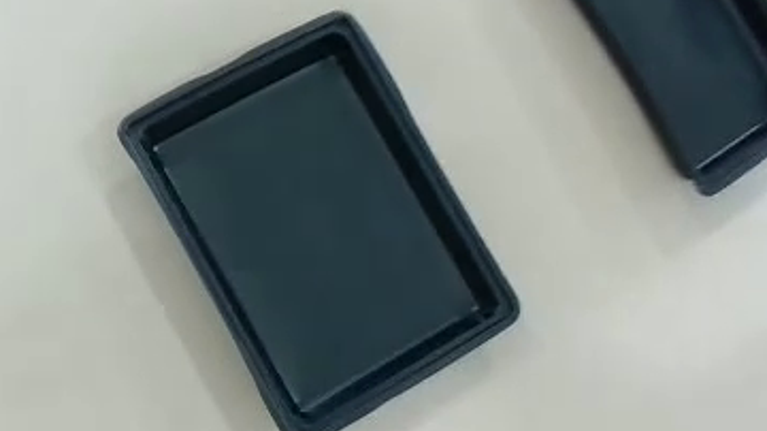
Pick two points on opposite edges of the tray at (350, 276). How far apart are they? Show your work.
Real size ≈ 18.8 cm
Opposite edges: (231, 64), (409, 384)
Size in the image = √((409 - 231)² + (384 - 64)²) = 366 px
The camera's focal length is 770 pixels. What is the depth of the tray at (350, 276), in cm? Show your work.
Depth = focal length × real size / size in the image = 770 × 18.8 / 366 = 39.6 cm
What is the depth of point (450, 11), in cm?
43.1
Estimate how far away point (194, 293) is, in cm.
40.4
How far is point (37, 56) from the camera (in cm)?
40.0
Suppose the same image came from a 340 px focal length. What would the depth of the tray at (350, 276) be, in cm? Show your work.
Depth = focal length × real size / size in the image = 340 × 18.8 / 366 = 17.5 cm
